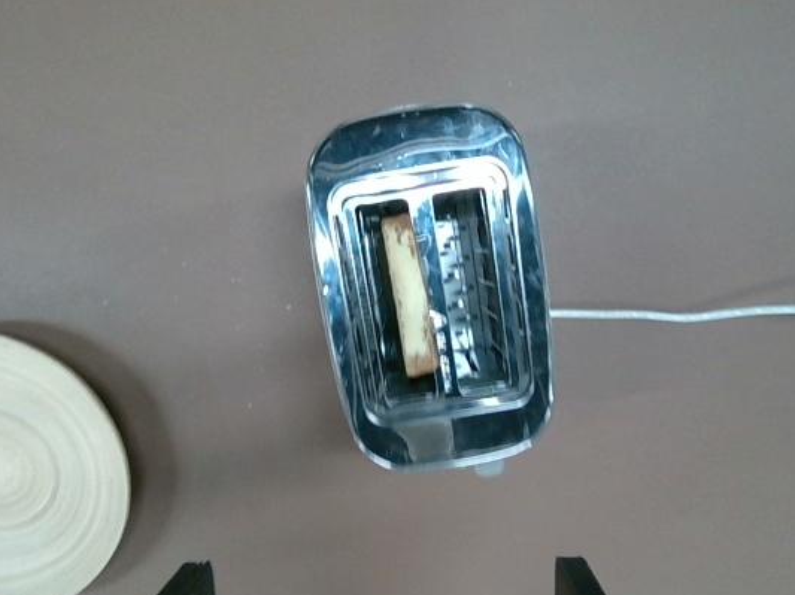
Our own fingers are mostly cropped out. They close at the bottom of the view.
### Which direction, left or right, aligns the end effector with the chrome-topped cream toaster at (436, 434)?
right

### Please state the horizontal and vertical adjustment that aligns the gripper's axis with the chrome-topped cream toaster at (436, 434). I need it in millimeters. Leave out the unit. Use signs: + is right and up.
(22, -24)

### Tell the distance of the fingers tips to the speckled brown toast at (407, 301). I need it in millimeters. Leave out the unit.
228

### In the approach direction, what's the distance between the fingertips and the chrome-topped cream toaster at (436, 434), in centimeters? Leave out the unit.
24.5

